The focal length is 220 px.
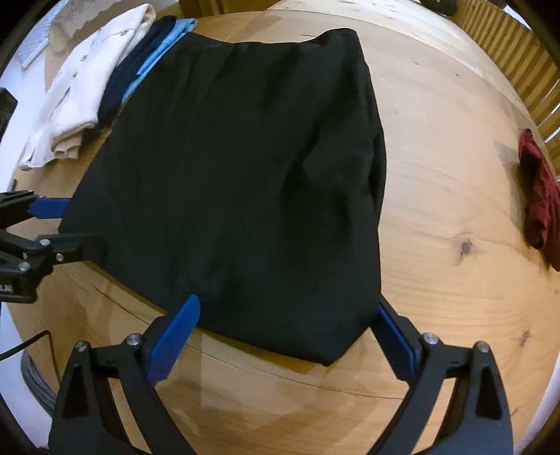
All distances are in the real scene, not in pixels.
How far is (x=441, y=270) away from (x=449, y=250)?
19mm

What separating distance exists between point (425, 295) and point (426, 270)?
1.9 cm

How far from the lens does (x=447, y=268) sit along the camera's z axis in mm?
129

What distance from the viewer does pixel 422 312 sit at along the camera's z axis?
126mm

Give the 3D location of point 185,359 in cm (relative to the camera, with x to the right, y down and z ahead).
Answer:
(-7.4, 10.0, 13.5)

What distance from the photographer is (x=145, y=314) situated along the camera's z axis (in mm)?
147

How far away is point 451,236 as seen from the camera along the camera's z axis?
13.4cm

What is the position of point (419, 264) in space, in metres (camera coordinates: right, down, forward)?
(0.103, 0.024, 0.134)

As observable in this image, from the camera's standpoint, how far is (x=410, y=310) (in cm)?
12.8

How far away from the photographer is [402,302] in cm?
13.0

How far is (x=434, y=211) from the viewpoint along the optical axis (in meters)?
0.140

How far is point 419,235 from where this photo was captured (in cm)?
13.8

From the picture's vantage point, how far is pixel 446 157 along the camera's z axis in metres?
0.148

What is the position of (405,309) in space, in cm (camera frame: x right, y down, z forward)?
(9.0, 5.6, 12.9)
